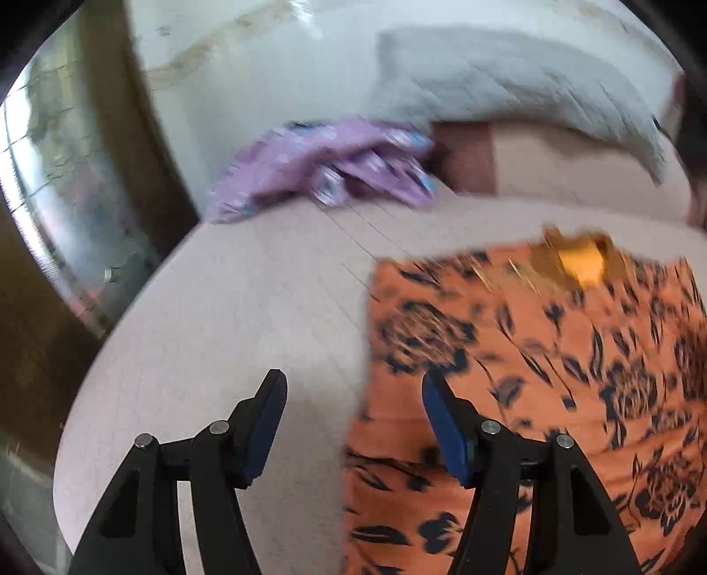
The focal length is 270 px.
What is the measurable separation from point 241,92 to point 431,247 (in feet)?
2.55

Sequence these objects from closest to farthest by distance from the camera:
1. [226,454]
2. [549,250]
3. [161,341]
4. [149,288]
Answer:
1. [226,454]
2. [549,250]
3. [161,341]
4. [149,288]

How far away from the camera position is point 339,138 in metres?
0.35

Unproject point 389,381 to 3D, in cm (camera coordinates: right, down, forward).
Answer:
(2.3, 4.9, 16.2)

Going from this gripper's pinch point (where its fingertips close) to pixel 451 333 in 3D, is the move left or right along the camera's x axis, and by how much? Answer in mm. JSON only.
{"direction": "right", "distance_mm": 70}

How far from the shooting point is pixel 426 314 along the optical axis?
0.20 m

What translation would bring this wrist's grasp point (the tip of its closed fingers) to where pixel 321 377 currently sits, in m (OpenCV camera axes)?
(-0.025, 0.024, 0.077)

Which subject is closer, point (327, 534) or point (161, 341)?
point (327, 534)

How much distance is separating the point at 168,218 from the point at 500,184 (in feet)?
3.08

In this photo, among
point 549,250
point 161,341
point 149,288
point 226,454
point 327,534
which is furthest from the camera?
point 149,288

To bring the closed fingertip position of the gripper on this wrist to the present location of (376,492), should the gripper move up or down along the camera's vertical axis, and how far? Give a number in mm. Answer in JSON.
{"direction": "down", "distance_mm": 74}

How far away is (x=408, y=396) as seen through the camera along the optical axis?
153 millimetres

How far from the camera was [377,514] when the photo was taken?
0.12 metres

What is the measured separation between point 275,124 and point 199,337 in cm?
70.9

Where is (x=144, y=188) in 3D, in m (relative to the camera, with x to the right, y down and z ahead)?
(-0.657, -0.362, 0.607)

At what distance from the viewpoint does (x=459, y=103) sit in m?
0.30

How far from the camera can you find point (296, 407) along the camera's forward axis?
19.2 centimetres

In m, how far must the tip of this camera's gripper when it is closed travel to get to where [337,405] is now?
0.07

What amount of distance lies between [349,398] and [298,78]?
798 mm

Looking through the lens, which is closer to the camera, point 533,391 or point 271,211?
point 533,391

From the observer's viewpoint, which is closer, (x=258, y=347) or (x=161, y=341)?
(x=258, y=347)

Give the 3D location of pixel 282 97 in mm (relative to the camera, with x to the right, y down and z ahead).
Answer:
(-204, -598, 598)

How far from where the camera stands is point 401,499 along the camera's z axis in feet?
0.40

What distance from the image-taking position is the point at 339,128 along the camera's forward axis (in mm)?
377

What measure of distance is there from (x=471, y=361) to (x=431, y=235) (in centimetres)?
20.5

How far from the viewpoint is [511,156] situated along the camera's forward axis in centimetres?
35.5

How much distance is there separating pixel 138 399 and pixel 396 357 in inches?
10.89
